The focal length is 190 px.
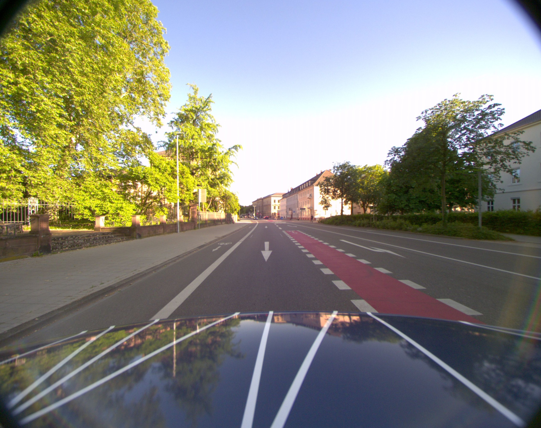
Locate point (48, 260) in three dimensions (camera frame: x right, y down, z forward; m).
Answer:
(-8.00, 1.57, 6.82)

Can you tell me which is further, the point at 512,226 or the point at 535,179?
the point at 535,179

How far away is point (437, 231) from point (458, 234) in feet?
4.53

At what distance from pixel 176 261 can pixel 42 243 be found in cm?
481

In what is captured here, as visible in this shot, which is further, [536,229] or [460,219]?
[460,219]

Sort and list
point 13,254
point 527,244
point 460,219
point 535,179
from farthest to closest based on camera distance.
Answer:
point 535,179 → point 460,219 → point 527,244 → point 13,254

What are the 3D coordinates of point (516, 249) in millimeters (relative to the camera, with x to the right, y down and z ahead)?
(11632, 1590, 9026)

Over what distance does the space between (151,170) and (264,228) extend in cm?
1343

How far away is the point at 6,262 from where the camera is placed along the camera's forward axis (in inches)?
234

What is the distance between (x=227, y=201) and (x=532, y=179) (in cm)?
4559

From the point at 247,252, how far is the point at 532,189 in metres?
38.7

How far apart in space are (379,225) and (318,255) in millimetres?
16956

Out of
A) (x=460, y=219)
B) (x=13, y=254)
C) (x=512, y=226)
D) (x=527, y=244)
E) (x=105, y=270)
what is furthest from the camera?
(x=460, y=219)

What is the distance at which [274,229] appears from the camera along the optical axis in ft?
75.1

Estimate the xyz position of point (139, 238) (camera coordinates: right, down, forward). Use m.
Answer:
(-8.26, 1.40, 11.85)

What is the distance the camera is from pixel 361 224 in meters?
25.7

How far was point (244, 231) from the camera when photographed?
21609mm

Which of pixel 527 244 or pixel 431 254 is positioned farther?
pixel 527 244

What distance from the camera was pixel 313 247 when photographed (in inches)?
380

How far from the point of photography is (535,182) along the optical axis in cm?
2442

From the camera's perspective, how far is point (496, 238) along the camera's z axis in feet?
38.5

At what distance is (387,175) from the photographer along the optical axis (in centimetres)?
2978

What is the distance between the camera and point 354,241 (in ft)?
37.3
